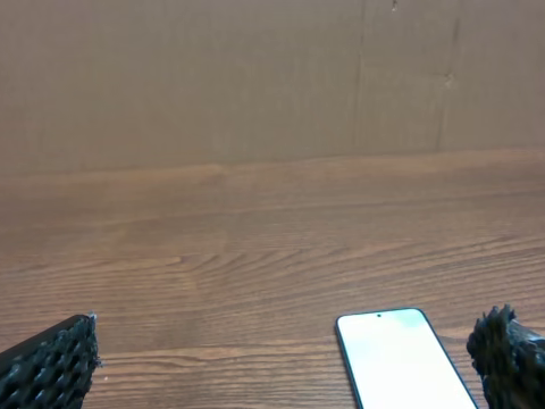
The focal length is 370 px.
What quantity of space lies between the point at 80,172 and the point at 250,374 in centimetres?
49.4

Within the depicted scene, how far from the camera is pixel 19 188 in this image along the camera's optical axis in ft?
1.888

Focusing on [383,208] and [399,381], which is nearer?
[399,381]

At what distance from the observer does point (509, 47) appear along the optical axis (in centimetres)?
55.7

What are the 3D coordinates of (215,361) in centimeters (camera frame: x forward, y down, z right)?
(28.5, 12.2, -4.4)

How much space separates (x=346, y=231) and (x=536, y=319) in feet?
0.643

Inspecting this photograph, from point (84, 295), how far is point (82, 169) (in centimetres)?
33.0

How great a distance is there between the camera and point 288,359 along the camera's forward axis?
11.17 inches

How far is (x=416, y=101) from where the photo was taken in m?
0.591

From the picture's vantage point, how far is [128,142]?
0.599 metres

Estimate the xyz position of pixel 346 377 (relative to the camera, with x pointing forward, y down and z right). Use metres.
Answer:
(0.268, 0.127, 0.054)

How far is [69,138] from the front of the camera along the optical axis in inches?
23.29

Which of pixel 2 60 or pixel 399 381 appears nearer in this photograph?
pixel 399 381

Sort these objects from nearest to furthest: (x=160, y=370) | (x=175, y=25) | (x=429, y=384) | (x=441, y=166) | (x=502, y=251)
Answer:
(x=429, y=384), (x=160, y=370), (x=502, y=251), (x=175, y=25), (x=441, y=166)

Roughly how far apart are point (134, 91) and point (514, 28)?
58.1 centimetres

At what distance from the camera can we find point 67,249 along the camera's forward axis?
1.395ft

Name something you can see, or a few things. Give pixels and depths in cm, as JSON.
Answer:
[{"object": "brown cardboard wall", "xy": [251, 80], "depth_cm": 56.4}, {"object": "phone", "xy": [401, 357], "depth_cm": 27.3}]

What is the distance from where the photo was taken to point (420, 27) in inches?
21.22
